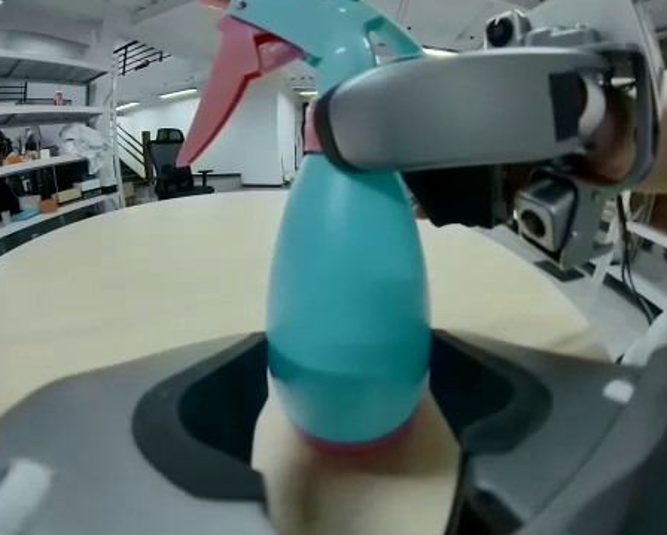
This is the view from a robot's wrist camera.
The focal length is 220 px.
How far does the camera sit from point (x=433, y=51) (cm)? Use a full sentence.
The camera sees point (x=433, y=51) at a depth of 207.1 centimetres.
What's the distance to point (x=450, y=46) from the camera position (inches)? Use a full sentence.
Point (x=450, y=46) is at a depth of 90.4 inches.
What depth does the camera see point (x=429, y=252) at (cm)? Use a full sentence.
The distance from the camera to point (x=429, y=252) is 32.5 centimetres.
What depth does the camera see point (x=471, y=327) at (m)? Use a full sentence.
From the viewpoint of this photo, point (x=471, y=327) is 0.188 metres away.
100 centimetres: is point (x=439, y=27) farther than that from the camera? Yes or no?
Yes.
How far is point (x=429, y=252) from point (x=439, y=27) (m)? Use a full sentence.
A straight line from point (x=429, y=252) to point (x=439, y=27) would be 3.842 metres long.
